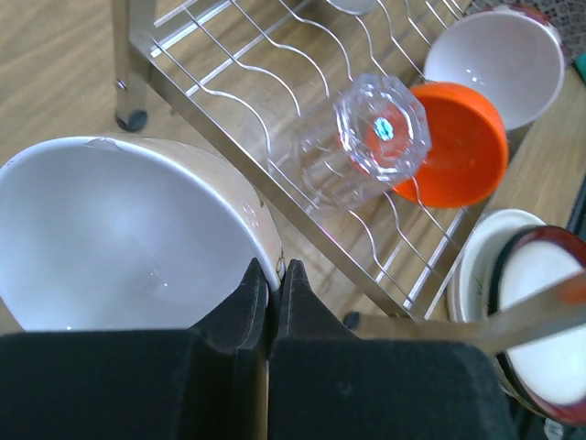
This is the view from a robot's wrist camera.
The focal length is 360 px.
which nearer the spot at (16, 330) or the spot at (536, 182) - the spot at (16, 330)
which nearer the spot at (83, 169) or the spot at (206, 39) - the spot at (83, 169)
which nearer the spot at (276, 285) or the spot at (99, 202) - the spot at (276, 285)
